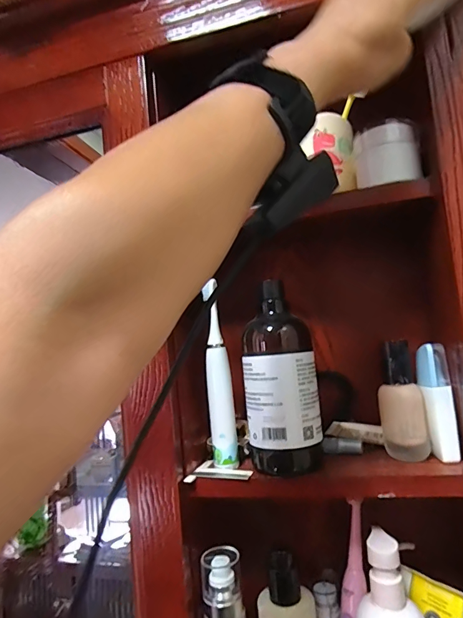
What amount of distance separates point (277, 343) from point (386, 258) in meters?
0.20

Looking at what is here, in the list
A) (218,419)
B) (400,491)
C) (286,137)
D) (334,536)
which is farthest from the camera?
(334,536)

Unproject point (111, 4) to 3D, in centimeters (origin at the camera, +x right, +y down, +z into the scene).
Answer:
(-12.2, -30.9, 40.0)

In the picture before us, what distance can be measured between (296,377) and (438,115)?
24.6 cm

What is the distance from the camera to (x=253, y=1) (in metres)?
0.36

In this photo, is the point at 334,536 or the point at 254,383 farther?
the point at 334,536

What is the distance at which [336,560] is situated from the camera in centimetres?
42.2

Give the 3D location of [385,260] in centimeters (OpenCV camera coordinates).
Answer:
(18.7, -5.8, 47.5)

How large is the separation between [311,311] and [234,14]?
0.30 meters

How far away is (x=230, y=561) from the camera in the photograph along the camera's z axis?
1.206ft

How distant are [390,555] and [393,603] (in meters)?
0.04

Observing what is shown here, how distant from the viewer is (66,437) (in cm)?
13.7

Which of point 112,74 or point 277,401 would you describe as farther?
point 112,74

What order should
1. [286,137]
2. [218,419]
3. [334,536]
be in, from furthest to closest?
[334,536] > [218,419] > [286,137]

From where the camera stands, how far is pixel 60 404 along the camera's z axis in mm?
135

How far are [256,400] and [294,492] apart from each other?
0.282ft

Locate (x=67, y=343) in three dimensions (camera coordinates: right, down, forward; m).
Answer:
(-0.060, 0.012, 0.143)

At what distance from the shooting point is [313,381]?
36.7 cm

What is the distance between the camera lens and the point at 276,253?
1.433 ft

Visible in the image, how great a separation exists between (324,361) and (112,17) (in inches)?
16.89

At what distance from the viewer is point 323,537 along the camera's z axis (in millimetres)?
435

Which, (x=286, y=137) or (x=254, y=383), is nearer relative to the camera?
(x=286, y=137)

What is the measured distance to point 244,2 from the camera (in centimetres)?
36.5
